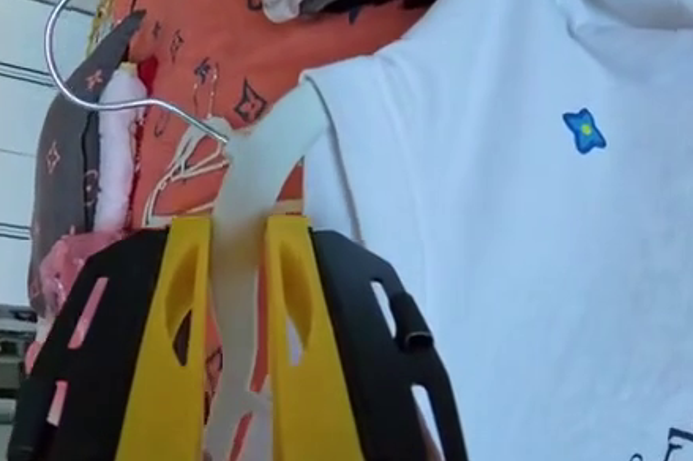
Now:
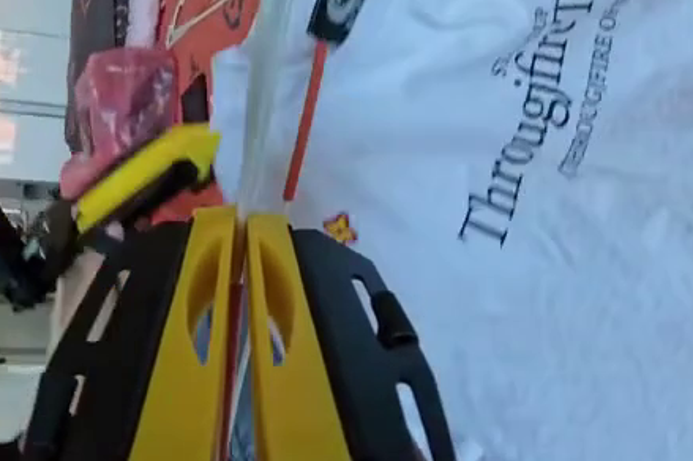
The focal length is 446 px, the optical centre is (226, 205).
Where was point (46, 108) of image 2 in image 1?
[7, 228]
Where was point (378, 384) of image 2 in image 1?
on the gripper
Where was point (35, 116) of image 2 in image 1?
out of view
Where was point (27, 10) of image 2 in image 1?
out of view
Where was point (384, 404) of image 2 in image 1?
on the gripper
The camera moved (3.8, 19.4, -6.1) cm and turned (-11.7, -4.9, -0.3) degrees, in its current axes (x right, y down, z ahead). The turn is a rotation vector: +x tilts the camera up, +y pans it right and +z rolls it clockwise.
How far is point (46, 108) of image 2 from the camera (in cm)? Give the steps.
Same point in image 1: (7, 228)
Lens distortion: too large to triangulate
Estimated depth ≈ 234.8 cm
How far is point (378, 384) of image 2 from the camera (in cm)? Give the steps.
Same point in image 1: it moves with the camera, so can't triangulate
Estimated depth ≈ 7.1 cm
